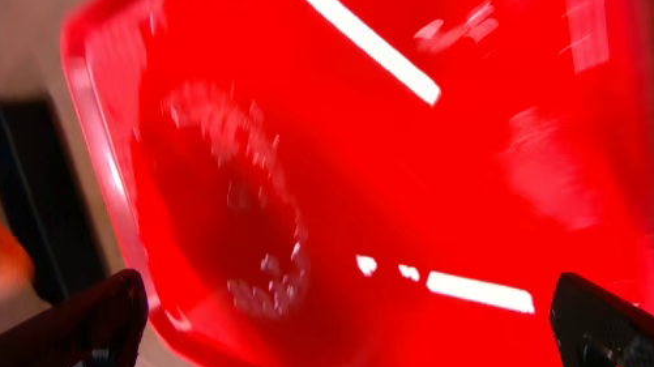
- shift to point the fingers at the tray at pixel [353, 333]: 0.1 inches to the right / 4.9 inches down
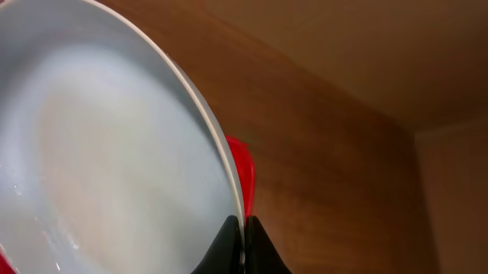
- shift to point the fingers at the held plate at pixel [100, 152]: 2.6 inches to the left / 0.7 inches up
